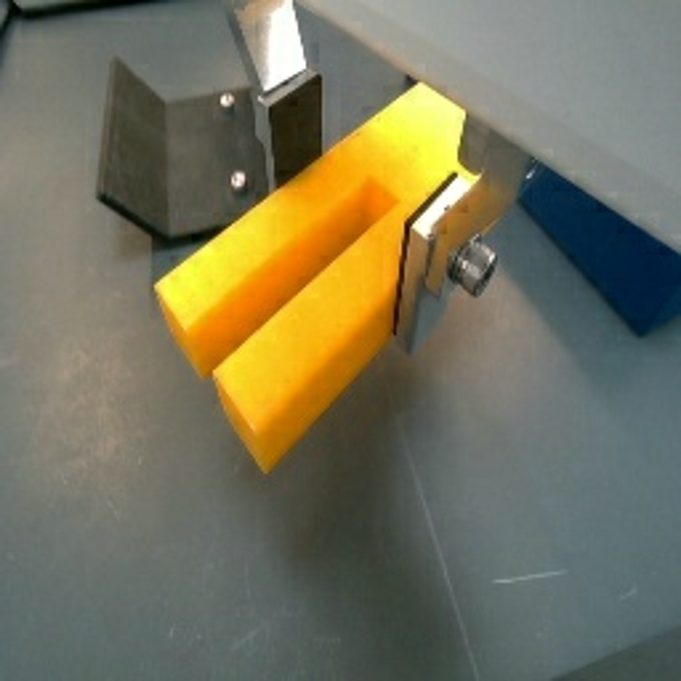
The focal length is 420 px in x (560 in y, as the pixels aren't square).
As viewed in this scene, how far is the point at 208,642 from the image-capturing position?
0.153m

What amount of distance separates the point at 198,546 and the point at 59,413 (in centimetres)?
9.0

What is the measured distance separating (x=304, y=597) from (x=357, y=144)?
0.136m

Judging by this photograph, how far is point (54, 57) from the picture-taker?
36.8 cm

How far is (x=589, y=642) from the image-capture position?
15.1 centimetres

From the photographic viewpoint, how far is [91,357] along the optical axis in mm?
214

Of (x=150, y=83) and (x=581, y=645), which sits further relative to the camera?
(x=150, y=83)

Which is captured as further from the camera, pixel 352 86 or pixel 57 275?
pixel 352 86

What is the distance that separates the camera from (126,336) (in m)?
0.220

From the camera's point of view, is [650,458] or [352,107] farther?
[352,107]

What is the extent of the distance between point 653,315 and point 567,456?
0.076 meters

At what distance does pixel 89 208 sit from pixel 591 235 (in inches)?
12.00

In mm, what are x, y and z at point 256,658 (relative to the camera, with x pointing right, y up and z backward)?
(-28, -87, -150)

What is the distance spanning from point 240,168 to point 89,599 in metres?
0.201

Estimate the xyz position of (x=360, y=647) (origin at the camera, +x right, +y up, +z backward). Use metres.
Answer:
(0.010, -0.085, -0.151)

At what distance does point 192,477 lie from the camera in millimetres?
183

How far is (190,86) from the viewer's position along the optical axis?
13.40 inches

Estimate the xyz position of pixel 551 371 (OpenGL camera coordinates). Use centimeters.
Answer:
(11.0, -1.2, -20.6)

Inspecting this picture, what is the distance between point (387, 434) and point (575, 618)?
0.291 feet

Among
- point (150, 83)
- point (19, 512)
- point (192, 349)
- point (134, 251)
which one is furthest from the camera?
point (150, 83)

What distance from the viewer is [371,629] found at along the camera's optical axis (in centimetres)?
15.4

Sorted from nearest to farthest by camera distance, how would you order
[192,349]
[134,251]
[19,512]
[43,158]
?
1. [192,349]
2. [19,512]
3. [134,251]
4. [43,158]

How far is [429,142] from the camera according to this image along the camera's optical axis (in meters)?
0.169
